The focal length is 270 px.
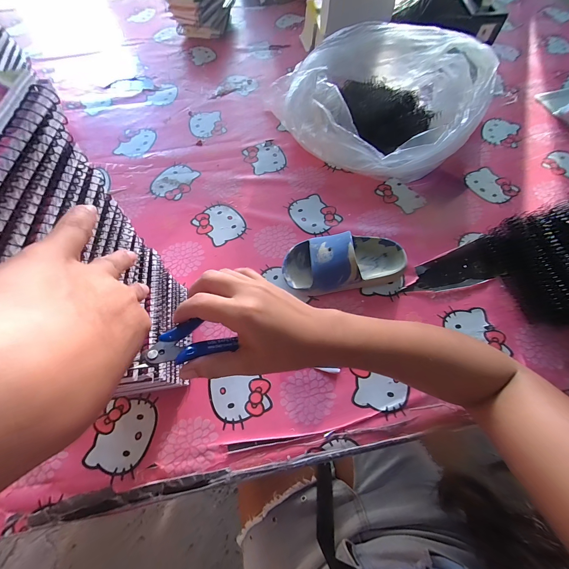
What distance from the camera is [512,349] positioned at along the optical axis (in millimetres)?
359

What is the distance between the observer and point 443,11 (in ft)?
2.164

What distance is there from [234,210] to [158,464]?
36.9cm

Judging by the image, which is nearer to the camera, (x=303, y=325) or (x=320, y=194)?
(x=303, y=325)

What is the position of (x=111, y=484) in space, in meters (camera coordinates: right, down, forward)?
(-0.190, 0.220, 0.300)

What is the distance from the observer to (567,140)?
548 mm

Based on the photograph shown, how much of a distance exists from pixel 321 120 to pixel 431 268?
12.47 inches

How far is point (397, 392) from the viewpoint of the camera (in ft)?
1.105

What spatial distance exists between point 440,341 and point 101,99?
2.607 ft

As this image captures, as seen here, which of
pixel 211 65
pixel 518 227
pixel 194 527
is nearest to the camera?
pixel 518 227

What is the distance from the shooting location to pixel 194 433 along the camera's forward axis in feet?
1.056

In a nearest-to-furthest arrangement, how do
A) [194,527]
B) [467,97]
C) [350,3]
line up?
[467,97]
[350,3]
[194,527]

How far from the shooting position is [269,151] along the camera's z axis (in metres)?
0.524

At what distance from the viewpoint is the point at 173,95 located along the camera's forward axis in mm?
602

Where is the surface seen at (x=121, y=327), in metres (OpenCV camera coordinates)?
(-0.080, 0.021, 0.134)

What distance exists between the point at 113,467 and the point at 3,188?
0.316m

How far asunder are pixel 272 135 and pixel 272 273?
31.2cm

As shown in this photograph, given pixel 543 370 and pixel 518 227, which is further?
pixel 518 227

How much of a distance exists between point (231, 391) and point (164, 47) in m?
0.837

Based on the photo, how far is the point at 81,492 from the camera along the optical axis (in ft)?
0.980

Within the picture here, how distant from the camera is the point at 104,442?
0.319 metres

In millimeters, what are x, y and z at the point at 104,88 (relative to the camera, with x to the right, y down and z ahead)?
(-406, -440, 615)

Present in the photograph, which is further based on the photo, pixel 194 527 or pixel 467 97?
pixel 194 527
